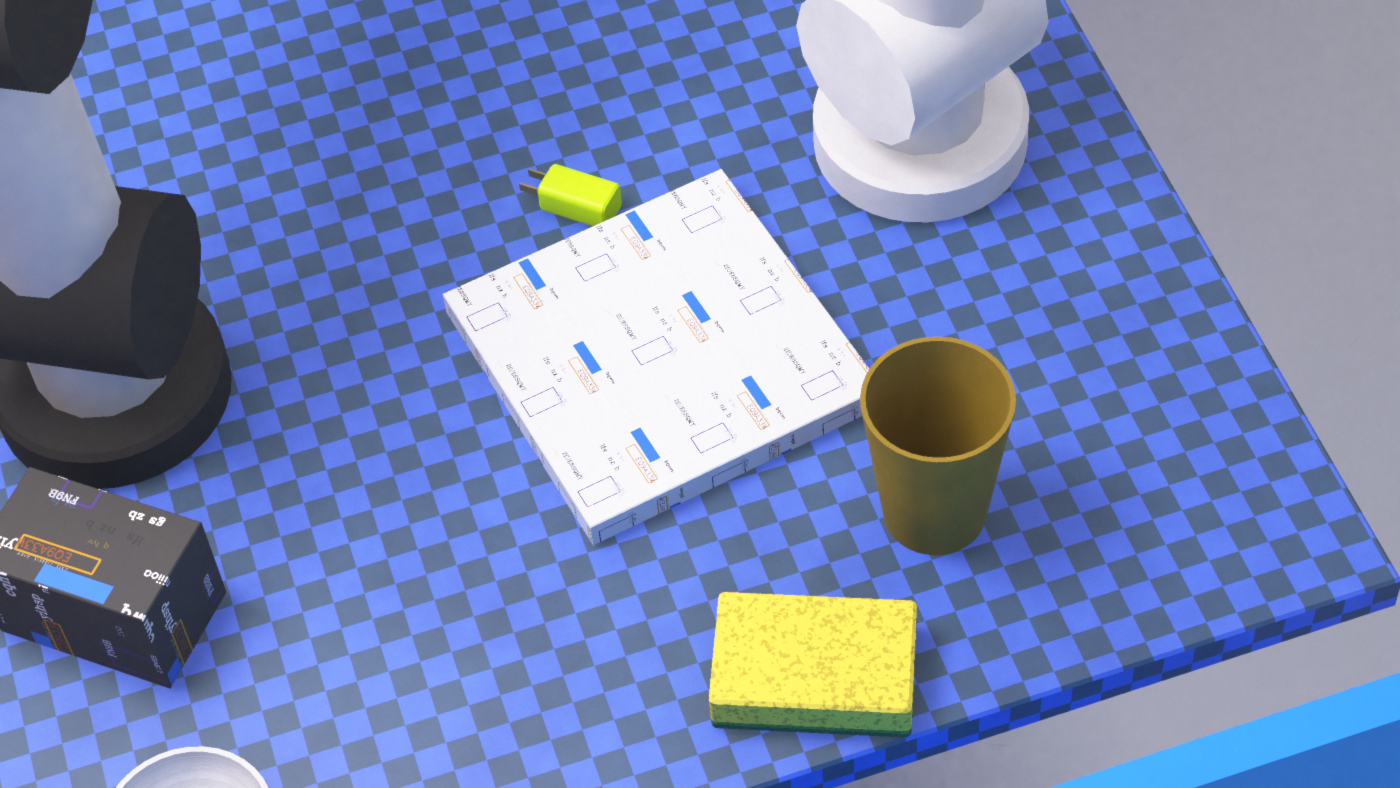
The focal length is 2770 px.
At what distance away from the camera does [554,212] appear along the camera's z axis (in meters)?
1.749

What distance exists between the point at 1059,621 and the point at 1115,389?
16.6 cm

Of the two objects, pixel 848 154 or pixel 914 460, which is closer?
pixel 914 460

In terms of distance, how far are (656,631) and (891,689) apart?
14.6 cm

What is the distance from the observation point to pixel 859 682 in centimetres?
150.8

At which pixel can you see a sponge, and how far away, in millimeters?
(813,664), 1516 millimeters

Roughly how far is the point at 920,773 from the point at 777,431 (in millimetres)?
849

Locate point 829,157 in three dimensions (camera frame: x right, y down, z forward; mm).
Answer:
(81, -148, 1730)

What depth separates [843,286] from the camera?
170.8 cm

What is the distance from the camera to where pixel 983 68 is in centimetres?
165.9

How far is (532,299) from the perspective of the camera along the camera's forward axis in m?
1.689

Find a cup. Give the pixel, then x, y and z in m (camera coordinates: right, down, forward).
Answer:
(936, 420), at (0.135, 0.015, 1.587)

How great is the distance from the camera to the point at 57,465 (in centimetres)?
162.9

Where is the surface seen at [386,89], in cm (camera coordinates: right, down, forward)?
(-20.7, -20.1, 182.6)

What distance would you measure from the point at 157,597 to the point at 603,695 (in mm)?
251

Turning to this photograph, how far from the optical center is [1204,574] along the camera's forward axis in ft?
5.156

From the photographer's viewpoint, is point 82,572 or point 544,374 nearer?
point 82,572

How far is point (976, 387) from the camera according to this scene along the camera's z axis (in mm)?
1554

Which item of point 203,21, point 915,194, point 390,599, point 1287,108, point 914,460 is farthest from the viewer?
point 1287,108
